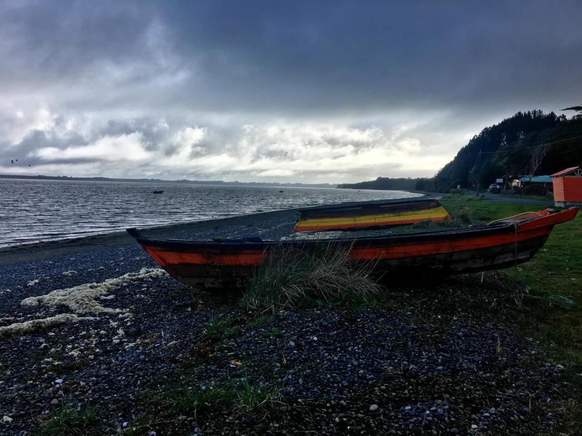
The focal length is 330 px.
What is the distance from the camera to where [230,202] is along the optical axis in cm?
6649

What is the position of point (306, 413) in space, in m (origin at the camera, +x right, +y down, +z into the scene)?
(0.18, 2.16, 3.63)

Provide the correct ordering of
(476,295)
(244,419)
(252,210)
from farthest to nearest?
(252,210) → (476,295) → (244,419)

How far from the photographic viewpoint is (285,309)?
661cm

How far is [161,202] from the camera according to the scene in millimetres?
64984

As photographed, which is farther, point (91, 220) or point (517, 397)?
point (91, 220)

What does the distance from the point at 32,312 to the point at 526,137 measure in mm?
97231

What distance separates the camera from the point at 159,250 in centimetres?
865

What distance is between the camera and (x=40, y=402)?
166 inches

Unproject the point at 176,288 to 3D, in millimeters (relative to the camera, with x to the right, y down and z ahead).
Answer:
(-3453, 2116, 9887)

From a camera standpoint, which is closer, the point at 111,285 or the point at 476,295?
the point at 476,295

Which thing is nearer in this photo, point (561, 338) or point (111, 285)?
point (561, 338)

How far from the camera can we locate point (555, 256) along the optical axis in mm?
11818

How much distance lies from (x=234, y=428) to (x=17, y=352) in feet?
15.9

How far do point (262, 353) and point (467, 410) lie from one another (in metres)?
2.75

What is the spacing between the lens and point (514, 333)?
19.0 feet

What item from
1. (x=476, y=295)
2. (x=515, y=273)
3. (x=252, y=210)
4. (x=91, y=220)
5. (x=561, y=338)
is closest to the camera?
(x=561, y=338)

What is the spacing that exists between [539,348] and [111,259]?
16.4m

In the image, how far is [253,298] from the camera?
7100mm

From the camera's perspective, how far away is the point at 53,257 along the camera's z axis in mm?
17006

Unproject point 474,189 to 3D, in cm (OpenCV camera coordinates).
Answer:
(4380, -680, 7847)

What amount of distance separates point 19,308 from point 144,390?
665 cm

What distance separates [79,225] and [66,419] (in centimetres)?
3099
